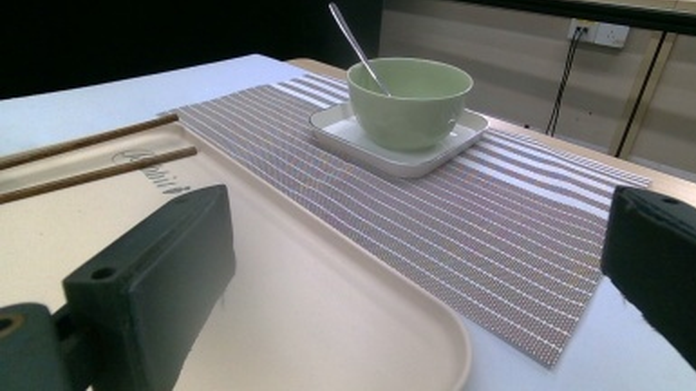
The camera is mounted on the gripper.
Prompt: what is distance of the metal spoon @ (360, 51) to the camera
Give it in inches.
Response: 16.1 in

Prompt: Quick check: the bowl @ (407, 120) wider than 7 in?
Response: no

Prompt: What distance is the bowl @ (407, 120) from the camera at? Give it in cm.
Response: 33.7 cm

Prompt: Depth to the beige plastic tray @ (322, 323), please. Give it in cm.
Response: 20.9 cm

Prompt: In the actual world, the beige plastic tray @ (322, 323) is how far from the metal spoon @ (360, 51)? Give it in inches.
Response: 11.3 in

